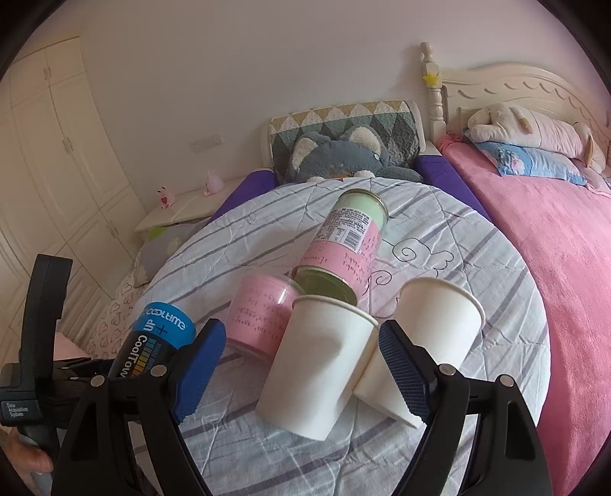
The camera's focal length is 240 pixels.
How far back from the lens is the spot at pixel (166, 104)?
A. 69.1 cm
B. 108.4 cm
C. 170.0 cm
B
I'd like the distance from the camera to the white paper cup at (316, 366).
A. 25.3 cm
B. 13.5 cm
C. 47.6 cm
B
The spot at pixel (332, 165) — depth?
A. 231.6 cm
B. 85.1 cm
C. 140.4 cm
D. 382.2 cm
B
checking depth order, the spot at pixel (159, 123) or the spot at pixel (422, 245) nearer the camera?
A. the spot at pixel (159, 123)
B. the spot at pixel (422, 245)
B
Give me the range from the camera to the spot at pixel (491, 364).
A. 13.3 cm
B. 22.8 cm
A
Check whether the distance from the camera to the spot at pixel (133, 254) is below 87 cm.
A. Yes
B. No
B
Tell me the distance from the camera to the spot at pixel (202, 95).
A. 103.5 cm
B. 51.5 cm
A
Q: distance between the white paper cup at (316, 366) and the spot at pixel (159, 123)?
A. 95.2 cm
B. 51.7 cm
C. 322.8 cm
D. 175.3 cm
D
